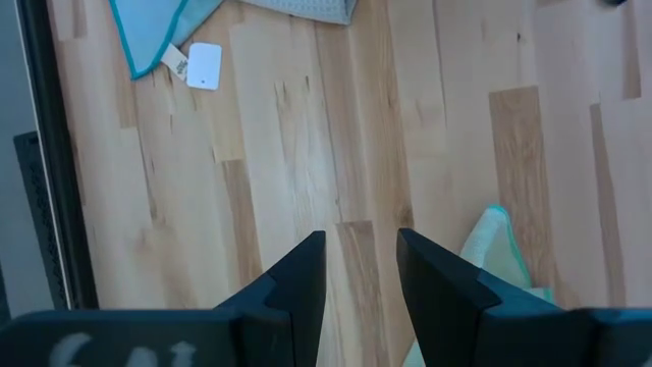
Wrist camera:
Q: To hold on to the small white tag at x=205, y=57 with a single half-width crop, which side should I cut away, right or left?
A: right
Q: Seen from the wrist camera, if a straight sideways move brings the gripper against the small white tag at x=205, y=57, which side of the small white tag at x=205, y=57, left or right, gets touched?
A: right
